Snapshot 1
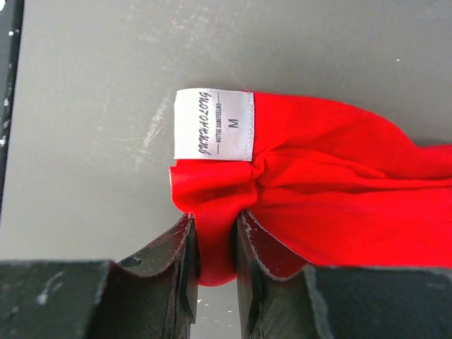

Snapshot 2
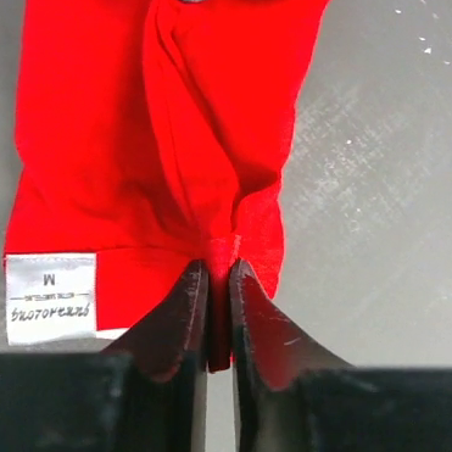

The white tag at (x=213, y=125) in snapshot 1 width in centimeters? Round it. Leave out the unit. 4
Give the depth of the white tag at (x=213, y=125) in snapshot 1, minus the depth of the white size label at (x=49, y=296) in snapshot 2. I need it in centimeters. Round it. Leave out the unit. -5
